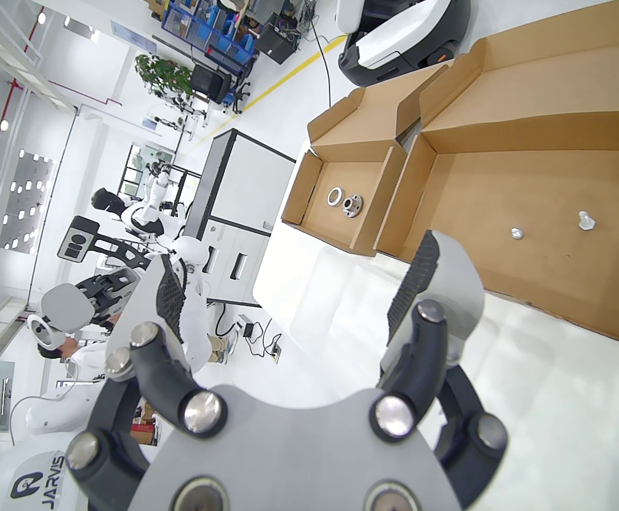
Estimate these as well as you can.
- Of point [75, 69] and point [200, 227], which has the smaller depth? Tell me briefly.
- Point [200, 227] is closer to the camera.
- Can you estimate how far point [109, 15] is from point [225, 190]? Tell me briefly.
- Straight line: 474 cm.
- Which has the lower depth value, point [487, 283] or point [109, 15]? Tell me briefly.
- Point [487, 283] is closest.
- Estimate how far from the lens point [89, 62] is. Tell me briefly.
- That's 424 cm.
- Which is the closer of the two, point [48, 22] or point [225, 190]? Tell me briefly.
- That would be point [225, 190].
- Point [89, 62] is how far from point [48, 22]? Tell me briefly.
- About 83 cm.
